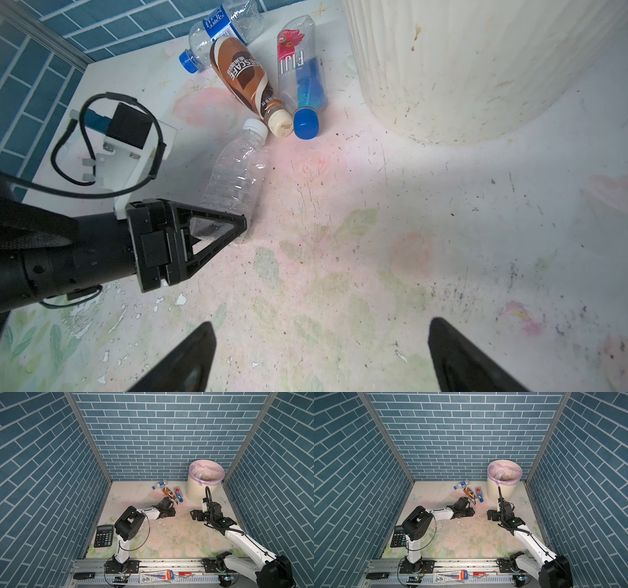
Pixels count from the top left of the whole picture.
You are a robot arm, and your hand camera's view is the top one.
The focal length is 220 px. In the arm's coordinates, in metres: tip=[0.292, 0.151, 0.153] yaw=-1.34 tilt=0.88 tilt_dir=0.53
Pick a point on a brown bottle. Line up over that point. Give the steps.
Brown bottle: at (243, 74)
Where the gripper would land: (364, 310)
Error right in the picture ≈ -0.130 m
Error up in the picture ≈ 0.271 m
Picture right, in the arm's axes = (cos(yaw), sin(yaw)) = (cos(-1.34), sin(-1.34)) = (0.229, -0.973)
Picture up, in the arm's axes = (-sin(yaw), cos(yaw)) = (0.973, 0.229)
Move = error right * picture right + error up * picture up = -0.130 * (0.229, -0.973) + 0.271 * (0.973, 0.229) = (0.234, 0.189) m
New position = tip + move = (0.292, 0.151) + (0.234, 0.189) = (0.526, 0.340) m
Length of the move = sqrt(0.234^2 + 0.189^2) = 0.301 m
Lined up before moving (within 0.02 m)? 0.301 >= 0.02, so no
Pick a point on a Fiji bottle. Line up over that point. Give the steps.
Fiji bottle: at (301, 74)
Where the gripper would land: (364, 310)
Error right in the picture ≈ -0.047 m
Error up in the picture ≈ 0.243 m
Picture right, in the arm's axes = (cos(yaw), sin(yaw)) = (cos(-1.34), sin(-1.34)) = (0.229, -0.973)
Picture up, in the arm's axes = (-sin(yaw), cos(yaw)) = (0.973, 0.229)
Move = error right * picture right + error up * picture up = -0.047 * (0.229, -0.973) + 0.243 * (0.973, 0.229) = (0.226, 0.101) m
New position = tip + move = (0.292, 0.151) + (0.226, 0.101) = (0.518, 0.252) m
Length of the move = sqrt(0.226^2 + 0.101^2) = 0.248 m
Lined up before moving (within 0.02 m)? 0.248 >= 0.02, so no
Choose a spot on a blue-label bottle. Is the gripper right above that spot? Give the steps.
Blue-label bottle: at (221, 27)
Where the gripper would land: (364, 310)
Error right in the picture ≈ -0.188 m
Error up in the picture ≈ 0.388 m
Picture right, in the arm's axes = (cos(yaw), sin(yaw)) = (cos(-1.34), sin(-1.34)) = (0.229, -0.973)
Picture up, in the arm's axes = (-sin(yaw), cos(yaw)) = (0.973, 0.229)
Move = error right * picture right + error up * picture up = -0.188 * (0.229, -0.973) + 0.388 * (0.973, 0.229) = (0.334, 0.272) m
New position = tip + move = (0.292, 0.151) + (0.334, 0.272) = (0.626, 0.423) m
Length of the move = sqrt(0.334^2 + 0.272^2) = 0.431 m
Lined up (within 0.02 m)? 0.431 >= 0.02, so no
